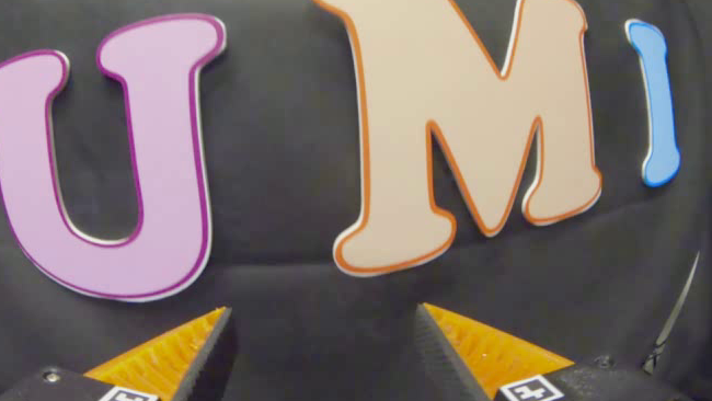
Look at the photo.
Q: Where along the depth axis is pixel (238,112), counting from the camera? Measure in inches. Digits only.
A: 12.1
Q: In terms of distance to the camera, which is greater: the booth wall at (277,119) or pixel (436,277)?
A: pixel (436,277)
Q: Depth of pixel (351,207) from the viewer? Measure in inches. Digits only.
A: 13.6
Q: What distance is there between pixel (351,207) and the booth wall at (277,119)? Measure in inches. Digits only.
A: 4.6
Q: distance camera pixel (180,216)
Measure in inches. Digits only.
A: 12.5
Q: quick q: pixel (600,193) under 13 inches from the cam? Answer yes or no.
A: no
